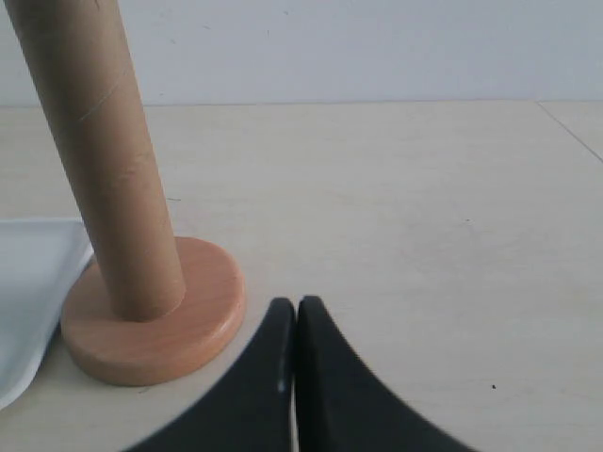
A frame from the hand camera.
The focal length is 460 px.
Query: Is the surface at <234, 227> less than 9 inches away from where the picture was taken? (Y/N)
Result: N.
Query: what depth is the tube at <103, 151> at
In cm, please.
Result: 23.6 centimetres.
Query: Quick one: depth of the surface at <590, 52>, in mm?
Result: 604 millimetres.
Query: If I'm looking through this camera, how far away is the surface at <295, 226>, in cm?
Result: 41.7 centimetres.
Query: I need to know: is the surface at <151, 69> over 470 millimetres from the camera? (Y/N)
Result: Y.
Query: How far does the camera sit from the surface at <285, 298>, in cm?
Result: 34.6 centimetres.
